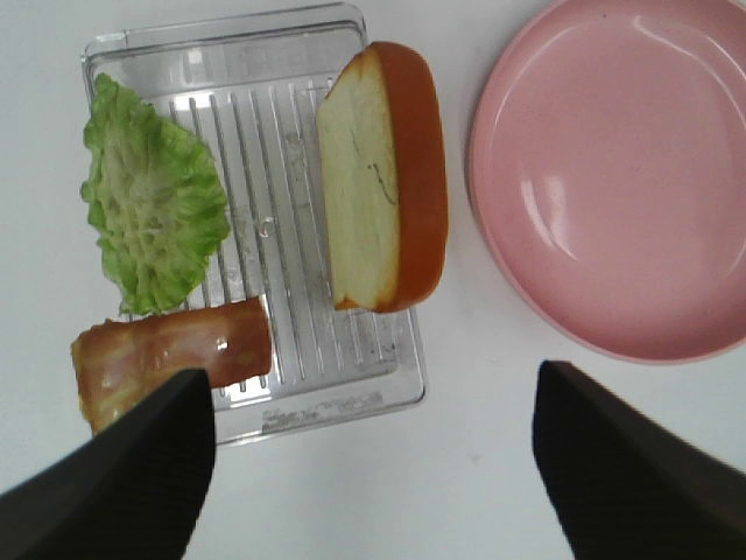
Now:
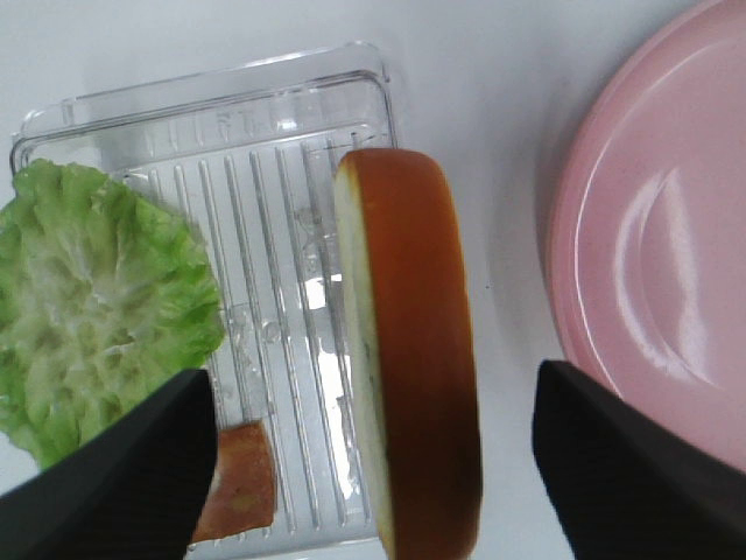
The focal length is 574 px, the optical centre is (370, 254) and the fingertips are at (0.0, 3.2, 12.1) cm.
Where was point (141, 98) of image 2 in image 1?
[175, 32]
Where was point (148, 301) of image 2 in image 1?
[171, 200]
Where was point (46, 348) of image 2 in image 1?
[112, 212]
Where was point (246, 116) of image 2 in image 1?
[249, 57]
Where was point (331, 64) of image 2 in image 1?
[323, 16]
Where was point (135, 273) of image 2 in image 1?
[160, 178]
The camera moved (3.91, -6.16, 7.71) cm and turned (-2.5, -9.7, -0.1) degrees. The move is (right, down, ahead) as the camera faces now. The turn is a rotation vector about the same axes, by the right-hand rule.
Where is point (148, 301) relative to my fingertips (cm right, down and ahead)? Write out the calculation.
In image 1: (171, 200)
Lens distortion: small
With the camera's turn undone = (171, 200) rotated by (2.5, 9.7, 0.1) degrees = (274, 177)
Disparity in x = 274 - 148 = 126 px
Pixels from centre = 274 - 370 = -96 px
Depth = (focal length * move right - pixels from centre * move ahead) / disparity = (574 * 3.91 - (-96) * 7.71) / 126 = (2244.34 - (-740.16)) / 126 = 2984.5 / 126 = 23.7 cm
Right of the camera = (x - centre x) * depth / focal length = (148 - 370) * 23.7 / 574 = -9.2 cm
Down from the camera = (y - centre y) * depth / focal length = (301 - 254) * 23.7 / 574 = 1.9 cm
Offset = (right, down, depth) - fingertips = (-9.2, 1.9, 23.7) - (0.0, 3.2, 12.1) = (-9.2, -1.3, 11.6) cm
Between the fingers? no
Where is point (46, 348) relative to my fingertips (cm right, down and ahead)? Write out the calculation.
In image 1: (112, 212)
Lens distortion: small
With the camera's turn undone = (112, 212) rotated by (2.5, 9.7, 0.1) degrees = (221, 190)
Disparity in x = 221 - 46 = 175 px
Pixels from centre = 221 - 370 = -149 px
Depth = (focal length * move right - pixels from centre * move ahead) / disparity = (574 * 3.91 - (-149) * 7.71) / 175 = (2244.34 - (-1148.79)) / 175 = 3393.13 / 175 = 19.4 cm
Right of the camera = (x - centre x) * depth / focal length = (46 - 370) * 19.4 / 574 = -11.0 cm
Down from the camera = (y - centre y) * depth / focal length = (348 - 254) * 19.4 / 574 = 3.2 cm
Offset = (right, down, depth) - fingertips = (-11.0, 3.2, 19.4) - (0.0, 3.2, 12.1) = (-11.0, 0.0, 7.3) cm
Between the fingers? no
